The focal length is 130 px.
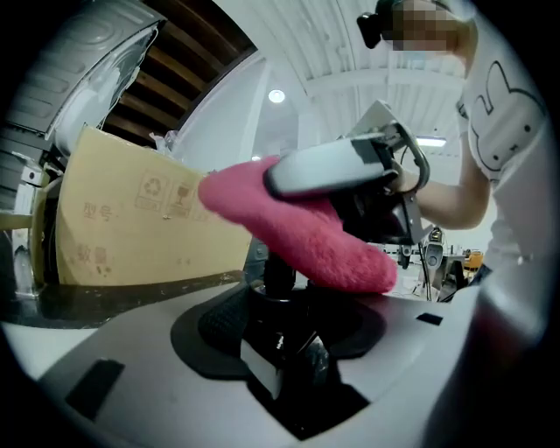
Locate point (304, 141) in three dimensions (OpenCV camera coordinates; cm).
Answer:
(33.4, -97.5, 148.4)

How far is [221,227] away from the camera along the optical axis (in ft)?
1.129

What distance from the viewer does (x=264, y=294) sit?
67mm

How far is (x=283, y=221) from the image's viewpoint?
87 millimetres

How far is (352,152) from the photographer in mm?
89

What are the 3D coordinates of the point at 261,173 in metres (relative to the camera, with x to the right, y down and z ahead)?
(-0.013, -0.035, 0.096)

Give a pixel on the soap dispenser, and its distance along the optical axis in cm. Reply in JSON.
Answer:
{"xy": [277, 275], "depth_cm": 6.8}

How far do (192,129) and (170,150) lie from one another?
1.445m

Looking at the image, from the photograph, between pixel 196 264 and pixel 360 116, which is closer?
pixel 196 264

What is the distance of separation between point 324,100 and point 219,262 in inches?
93.05

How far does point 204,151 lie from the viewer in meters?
0.922

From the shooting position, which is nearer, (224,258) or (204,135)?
(224,258)

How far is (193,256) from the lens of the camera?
0.283 m

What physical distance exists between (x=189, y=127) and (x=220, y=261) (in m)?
1.954

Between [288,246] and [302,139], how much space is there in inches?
70.09

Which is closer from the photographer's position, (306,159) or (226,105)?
(306,159)

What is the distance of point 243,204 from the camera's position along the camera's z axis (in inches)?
3.44

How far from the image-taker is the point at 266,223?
86 millimetres
